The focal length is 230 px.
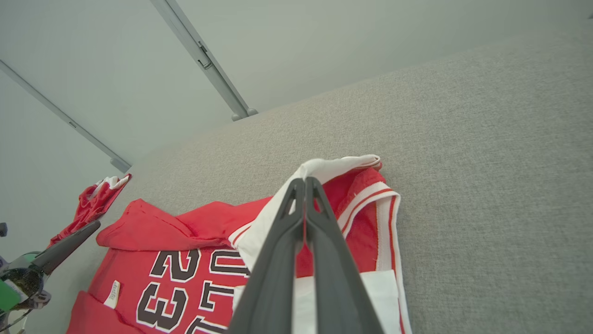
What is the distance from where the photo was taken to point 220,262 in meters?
0.230

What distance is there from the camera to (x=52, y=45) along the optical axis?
2.562 ft

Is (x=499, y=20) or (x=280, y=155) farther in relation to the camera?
(x=499, y=20)

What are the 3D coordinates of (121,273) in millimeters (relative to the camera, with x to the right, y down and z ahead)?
(-230, 142, 295)

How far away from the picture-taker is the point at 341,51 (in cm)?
60.6

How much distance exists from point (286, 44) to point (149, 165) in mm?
468

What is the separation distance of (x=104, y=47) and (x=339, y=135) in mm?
919

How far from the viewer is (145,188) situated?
0.441m

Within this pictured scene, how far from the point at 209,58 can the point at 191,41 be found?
0.066 metres

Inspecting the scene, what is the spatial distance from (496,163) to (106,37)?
103.2cm

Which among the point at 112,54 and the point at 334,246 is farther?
the point at 112,54

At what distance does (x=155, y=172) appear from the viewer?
473 mm

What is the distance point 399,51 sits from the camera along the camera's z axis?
57.2cm

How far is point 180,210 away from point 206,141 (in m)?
0.190

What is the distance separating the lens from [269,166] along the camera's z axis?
0.980ft

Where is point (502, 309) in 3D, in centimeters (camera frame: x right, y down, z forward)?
(12.0, 8.3, 12.6)

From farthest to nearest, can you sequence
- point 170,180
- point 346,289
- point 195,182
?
point 170,180 → point 195,182 → point 346,289

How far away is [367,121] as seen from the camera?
27.9 cm

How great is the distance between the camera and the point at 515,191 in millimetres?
160

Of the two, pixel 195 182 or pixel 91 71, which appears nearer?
pixel 195 182

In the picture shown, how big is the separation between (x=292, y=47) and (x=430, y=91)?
46.0 centimetres

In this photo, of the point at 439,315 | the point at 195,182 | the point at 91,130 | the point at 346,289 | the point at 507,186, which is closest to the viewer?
the point at 346,289

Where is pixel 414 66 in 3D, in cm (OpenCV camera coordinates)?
(17.1, -14.3, 32.4)
